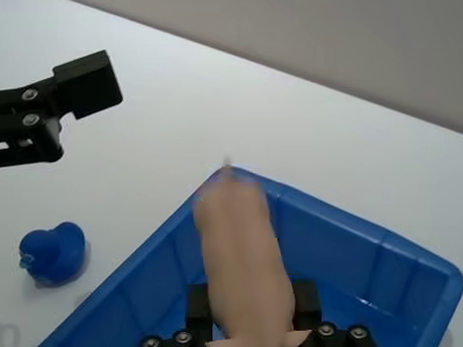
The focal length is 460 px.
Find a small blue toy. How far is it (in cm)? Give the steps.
Pixel: (52, 254)
Edges: (20, 253), (85, 253)
Apparent size = 85 - 20 = 65 px
Actual size ~ 4.6 cm
Depth = focal length * actual size / apparent size = 460 * 4.6 / 65 = 32.6 cm
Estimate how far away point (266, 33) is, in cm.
54.1
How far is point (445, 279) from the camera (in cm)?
26.6
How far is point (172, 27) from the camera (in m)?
0.621
